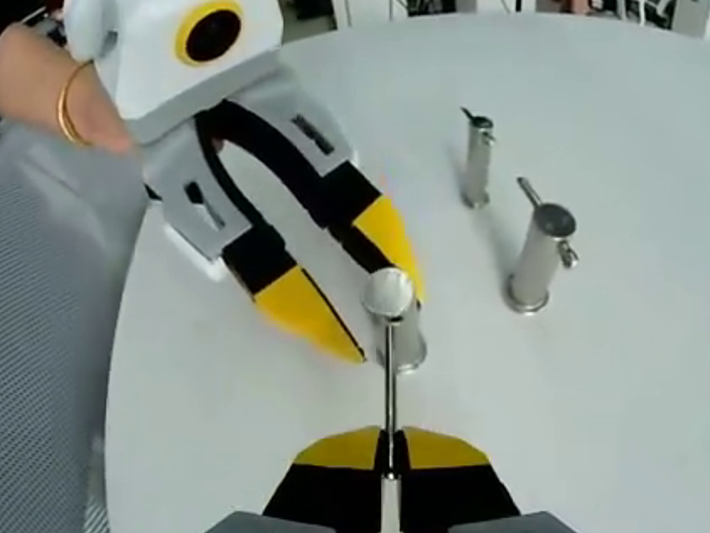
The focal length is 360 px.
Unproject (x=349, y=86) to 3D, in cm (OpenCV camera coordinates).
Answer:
(-0.7, -18.9, 34.2)

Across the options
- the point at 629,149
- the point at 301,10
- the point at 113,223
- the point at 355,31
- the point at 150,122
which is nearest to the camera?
the point at 150,122

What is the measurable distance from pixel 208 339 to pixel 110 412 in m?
0.09

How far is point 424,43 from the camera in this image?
38.9 centimetres

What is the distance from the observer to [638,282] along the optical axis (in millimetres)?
168

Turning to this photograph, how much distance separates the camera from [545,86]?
29.6cm

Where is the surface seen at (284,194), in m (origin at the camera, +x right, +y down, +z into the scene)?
(-0.053, -0.054, 0.261)

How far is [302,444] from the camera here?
160mm

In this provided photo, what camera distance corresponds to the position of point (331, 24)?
2486mm

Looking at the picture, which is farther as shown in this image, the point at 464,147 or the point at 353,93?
the point at 353,93

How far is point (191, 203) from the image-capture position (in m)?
0.13

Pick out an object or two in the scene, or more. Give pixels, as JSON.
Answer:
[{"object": "thin cotter pin", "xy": [388, 383]}]

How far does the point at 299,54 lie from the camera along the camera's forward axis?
0.43 metres

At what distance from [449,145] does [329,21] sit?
10.113 ft

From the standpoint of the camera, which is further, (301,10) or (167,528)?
(301,10)

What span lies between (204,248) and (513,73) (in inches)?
14.06

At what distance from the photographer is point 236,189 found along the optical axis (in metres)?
0.14

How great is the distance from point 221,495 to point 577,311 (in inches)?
8.54
